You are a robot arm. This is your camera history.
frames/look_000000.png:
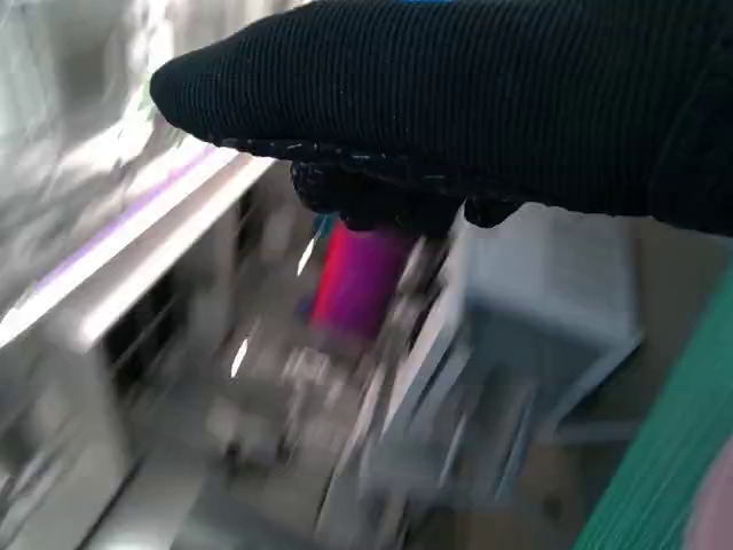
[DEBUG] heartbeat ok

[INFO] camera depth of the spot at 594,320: 4.3 ft
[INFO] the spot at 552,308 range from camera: 4.3 ft
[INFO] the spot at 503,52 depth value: 0.2 ft
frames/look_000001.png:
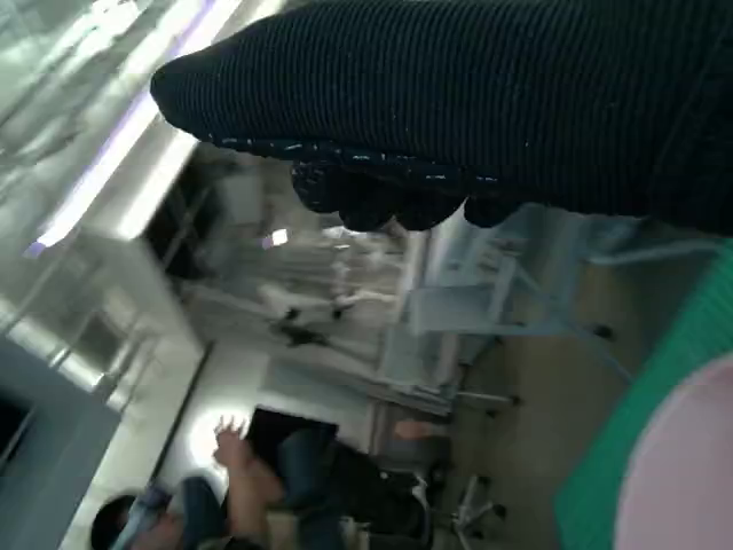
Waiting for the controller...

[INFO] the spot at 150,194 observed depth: 9.6 ft
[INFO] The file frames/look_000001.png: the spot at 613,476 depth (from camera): 1.4 ft
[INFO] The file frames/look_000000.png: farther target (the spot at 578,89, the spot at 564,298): The spot at 564,298
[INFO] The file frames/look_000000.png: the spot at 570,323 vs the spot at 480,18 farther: The spot at 570,323
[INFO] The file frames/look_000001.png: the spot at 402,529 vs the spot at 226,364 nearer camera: The spot at 402,529
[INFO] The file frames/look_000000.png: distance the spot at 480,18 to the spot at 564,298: 4.6 ft
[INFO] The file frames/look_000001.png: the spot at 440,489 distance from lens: 12.0 ft
